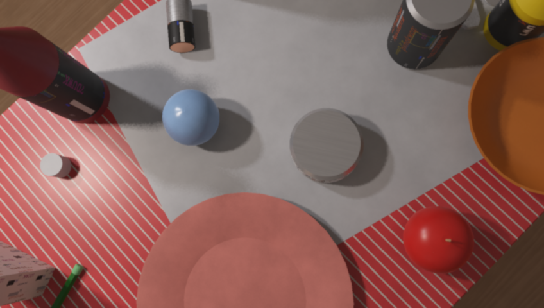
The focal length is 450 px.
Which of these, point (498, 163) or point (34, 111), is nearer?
point (498, 163)

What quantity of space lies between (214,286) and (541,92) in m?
0.449

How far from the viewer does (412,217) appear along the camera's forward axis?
0.492 metres

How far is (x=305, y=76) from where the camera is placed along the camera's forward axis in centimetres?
56.8

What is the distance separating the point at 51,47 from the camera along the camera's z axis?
1.503 feet

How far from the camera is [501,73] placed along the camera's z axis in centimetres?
53.0

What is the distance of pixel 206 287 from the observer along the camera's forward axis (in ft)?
1.746

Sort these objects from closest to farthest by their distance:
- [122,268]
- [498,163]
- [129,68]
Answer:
[498,163] → [122,268] → [129,68]

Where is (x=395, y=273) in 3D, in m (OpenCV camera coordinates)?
(0.142, 0.138, 0.521)

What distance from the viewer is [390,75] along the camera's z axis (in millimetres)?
559

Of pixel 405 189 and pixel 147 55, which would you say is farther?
pixel 147 55

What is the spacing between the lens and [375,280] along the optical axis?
52.2cm

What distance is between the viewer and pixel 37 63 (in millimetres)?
438

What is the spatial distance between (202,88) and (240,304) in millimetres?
268

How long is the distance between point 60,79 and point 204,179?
0.195 meters

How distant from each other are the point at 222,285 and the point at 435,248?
0.243 m

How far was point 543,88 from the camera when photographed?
0.537m

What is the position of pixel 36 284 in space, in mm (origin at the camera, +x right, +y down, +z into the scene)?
(-275, 152, 527)

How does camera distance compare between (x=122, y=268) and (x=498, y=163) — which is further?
(x=122, y=268)

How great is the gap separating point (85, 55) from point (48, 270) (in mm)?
276

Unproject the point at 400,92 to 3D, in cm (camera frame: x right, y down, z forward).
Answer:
(15.8, -7.6, 55.5)

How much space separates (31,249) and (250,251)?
0.275 meters

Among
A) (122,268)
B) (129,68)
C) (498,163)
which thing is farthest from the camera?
(129,68)
